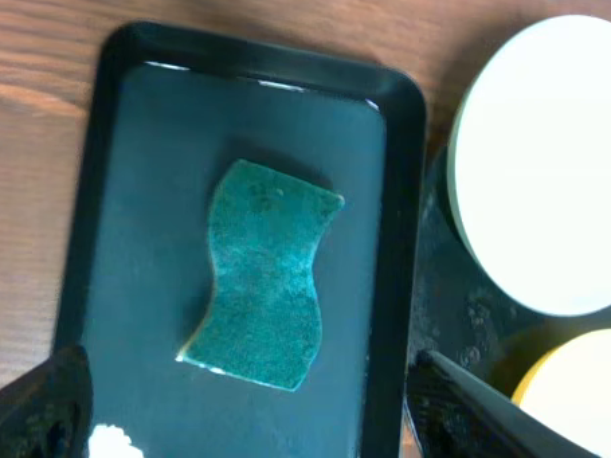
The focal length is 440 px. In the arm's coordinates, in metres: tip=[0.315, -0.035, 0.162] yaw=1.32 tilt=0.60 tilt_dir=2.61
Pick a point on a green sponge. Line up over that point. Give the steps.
Green sponge: at (254, 343)
Where the gripper would land: (195, 304)
Offset right in the picture ≈ 0.032 m
Offset up in the picture ≈ -0.019 m
Picture right, in the arm's axes = (cos(yaw), sin(yaw)) = (cos(1.32), sin(1.32)) = (0.248, 0.969)
Picture up, in the arm's axes = (-sin(yaw), cos(yaw)) = (-0.969, 0.248)
Move = offset right × picture right + offset up × picture up = 0.032 × (0.248, 0.969) + (-0.019) × (-0.969, 0.248) = (0.026, 0.026) m
New position = tip + move = (0.315, -0.035) + (0.026, 0.026) = (0.341, -0.009) m
Distance to move = √(0.026² + 0.026²) = 0.037 m
Lined up to begin with (within 0.02 m)? 0.037 ≥ 0.02, so no
